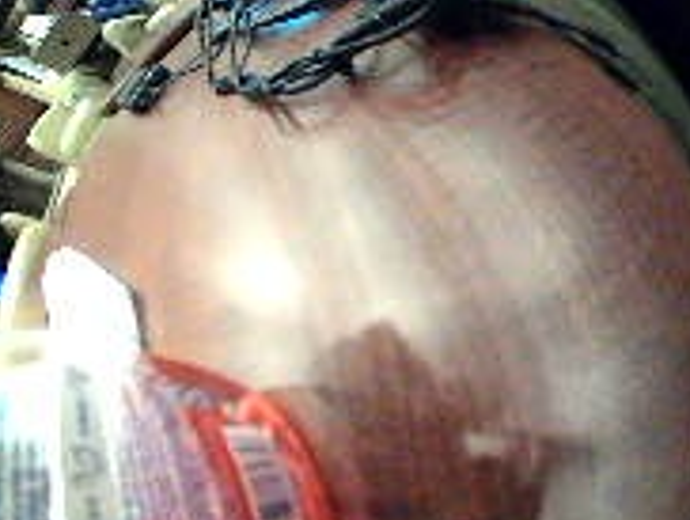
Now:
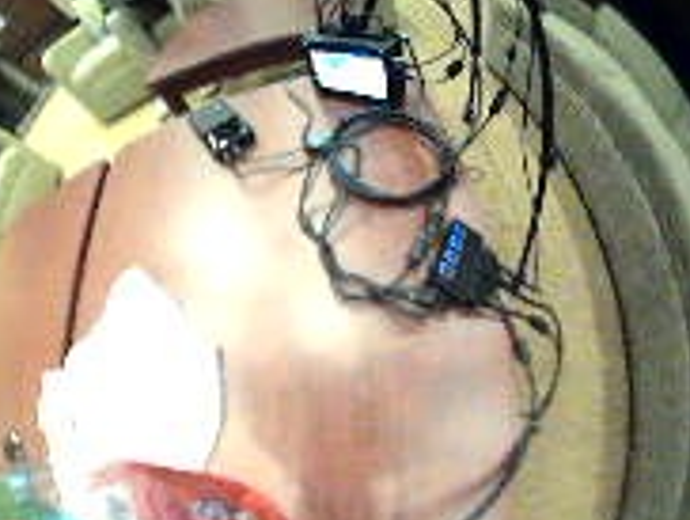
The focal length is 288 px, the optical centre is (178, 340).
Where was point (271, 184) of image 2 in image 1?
[189, 92]
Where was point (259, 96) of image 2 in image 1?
[176, 49]
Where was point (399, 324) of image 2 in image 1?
[415, 91]
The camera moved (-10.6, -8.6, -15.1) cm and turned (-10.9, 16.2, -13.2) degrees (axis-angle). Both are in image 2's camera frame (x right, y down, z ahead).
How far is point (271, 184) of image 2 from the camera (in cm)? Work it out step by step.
Match in image 1: (189, 92)
Lens distortion: too large to triangulate
Depth ≈ 33.3 cm
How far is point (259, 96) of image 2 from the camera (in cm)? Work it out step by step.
Match in image 1: (176, 49)
Lens distortion: too large to triangulate
Depth ≈ 37.3 cm
